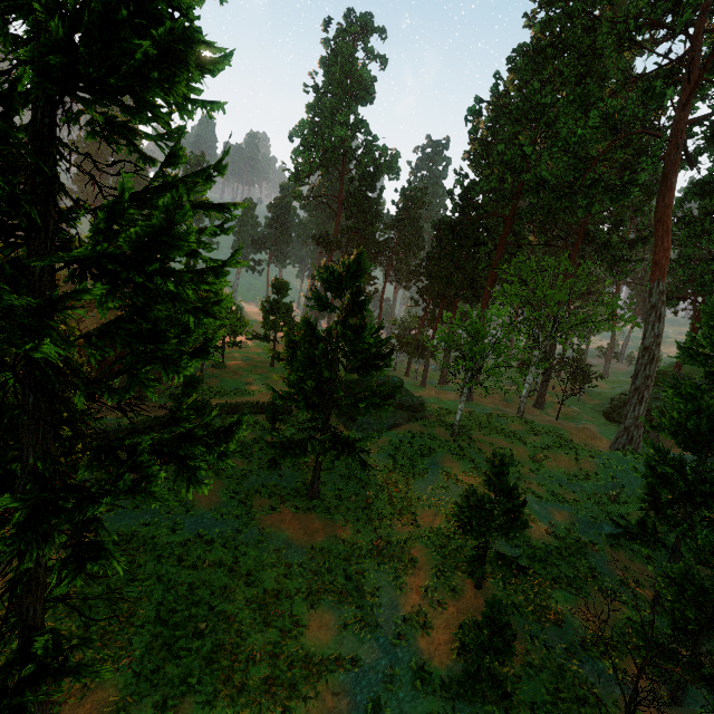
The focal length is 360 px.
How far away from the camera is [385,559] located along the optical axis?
1719 centimetres

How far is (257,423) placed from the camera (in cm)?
2984

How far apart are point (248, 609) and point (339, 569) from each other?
4320 mm

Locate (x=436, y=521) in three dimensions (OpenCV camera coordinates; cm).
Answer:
(436, 899, 1950)

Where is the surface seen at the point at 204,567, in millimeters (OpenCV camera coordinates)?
(-6562, 9061, 15383)

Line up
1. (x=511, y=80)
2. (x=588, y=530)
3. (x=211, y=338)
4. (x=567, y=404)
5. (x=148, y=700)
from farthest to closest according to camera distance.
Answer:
(x=567, y=404) > (x=511, y=80) > (x=588, y=530) > (x=148, y=700) > (x=211, y=338)

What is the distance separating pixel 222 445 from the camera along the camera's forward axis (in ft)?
26.8

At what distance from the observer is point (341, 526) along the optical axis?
19.2 m

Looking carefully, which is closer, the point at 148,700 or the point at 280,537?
the point at 148,700

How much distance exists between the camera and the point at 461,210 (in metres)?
41.2

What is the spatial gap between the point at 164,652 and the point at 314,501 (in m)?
9.63

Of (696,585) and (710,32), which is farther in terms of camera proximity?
(710,32)

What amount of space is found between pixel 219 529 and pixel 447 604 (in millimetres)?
10944

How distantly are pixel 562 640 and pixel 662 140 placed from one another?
30891mm

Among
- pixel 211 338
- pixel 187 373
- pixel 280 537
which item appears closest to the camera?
pixel 187 373

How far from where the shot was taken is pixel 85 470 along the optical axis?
744cm

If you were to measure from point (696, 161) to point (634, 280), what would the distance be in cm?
3927

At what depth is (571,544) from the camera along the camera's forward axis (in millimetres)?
18984

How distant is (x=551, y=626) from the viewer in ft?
45.9

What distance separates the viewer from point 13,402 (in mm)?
9750

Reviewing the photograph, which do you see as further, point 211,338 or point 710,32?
point 710,32

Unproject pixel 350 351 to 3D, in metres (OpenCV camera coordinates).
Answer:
(-0.33, -0.27, 19.05)

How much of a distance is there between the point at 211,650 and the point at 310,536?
21.2 ft
